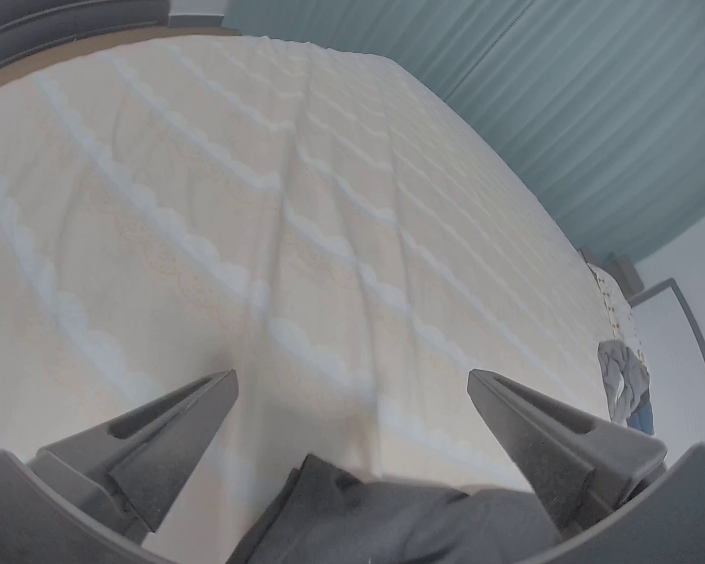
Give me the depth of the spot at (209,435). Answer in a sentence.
From the lens, the spot at (209,435) is about 7.3 cm away.
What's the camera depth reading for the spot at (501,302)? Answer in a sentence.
The range from the camera to the spot at (501,302) is 29.9 cm.
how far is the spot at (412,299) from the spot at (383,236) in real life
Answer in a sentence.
The vector from the spot at (383,236) to the spot at (412,299) has a length of 6.3 cm.
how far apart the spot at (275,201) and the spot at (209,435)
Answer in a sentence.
Between the spot at (275,201) and the spot at (209,435), the distance is 15.3 cm.
